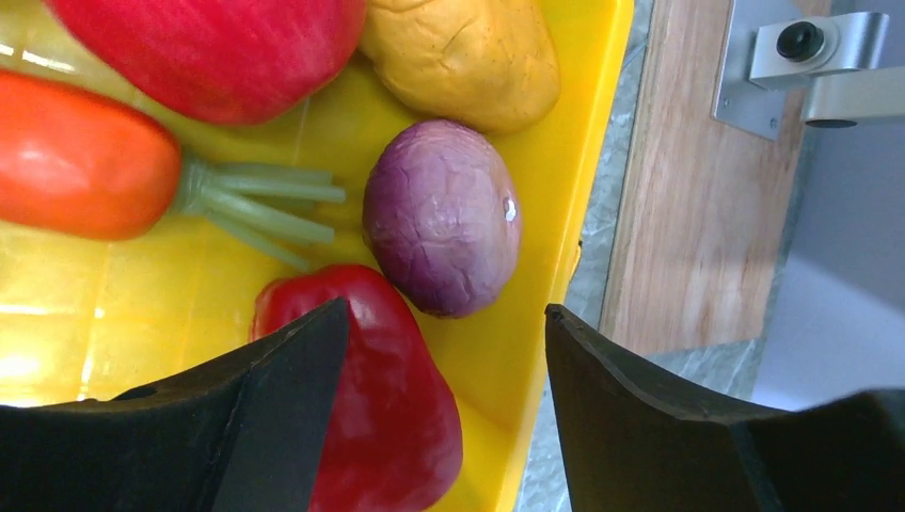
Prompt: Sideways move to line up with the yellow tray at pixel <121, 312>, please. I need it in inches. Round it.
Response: left: 4 inches

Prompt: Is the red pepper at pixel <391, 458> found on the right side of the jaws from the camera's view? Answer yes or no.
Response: no

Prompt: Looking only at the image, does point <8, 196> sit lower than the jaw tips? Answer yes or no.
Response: no

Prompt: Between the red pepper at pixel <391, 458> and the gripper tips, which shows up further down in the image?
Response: the red pepper at pixel <391, 458>

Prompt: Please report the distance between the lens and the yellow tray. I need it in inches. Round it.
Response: roughly 6 inches

